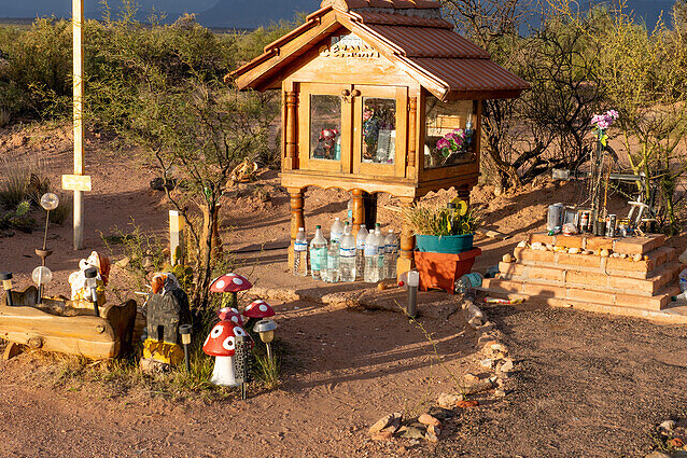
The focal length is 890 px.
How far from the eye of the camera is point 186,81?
8.87m

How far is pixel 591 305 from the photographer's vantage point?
28.0ft

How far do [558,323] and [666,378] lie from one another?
1.68m

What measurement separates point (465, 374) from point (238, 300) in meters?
2.35

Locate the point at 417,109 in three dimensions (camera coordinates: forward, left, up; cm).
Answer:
(939, -78, 126)

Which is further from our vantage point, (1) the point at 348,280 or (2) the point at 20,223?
(2) the point at 20,223

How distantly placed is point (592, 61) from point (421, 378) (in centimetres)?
657

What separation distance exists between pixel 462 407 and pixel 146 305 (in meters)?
2.45

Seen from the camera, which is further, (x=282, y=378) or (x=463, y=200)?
(x=463, y=200)

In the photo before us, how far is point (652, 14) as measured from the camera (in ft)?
43.7

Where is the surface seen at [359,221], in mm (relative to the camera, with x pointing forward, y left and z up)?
(10530, -188, 90)

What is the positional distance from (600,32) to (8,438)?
1108 centimetres

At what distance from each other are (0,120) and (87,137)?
2679mm

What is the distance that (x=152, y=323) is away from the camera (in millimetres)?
6649

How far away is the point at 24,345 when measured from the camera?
7.15 metres

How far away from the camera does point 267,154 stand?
15.6m

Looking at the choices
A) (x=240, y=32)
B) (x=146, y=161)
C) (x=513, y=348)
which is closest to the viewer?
(x=513, y=348)

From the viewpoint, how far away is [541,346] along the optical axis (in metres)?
7.37

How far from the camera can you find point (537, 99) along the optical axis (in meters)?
12.9

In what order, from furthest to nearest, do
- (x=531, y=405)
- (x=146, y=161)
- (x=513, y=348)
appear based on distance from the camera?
(x=146, y=161) → (x=513, y=348) → (x=531, y=405)

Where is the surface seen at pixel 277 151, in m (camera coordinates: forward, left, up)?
(16.00, 1.17, 1.39)

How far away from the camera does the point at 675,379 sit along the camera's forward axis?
21.1ft

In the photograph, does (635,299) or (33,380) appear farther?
(635,299)
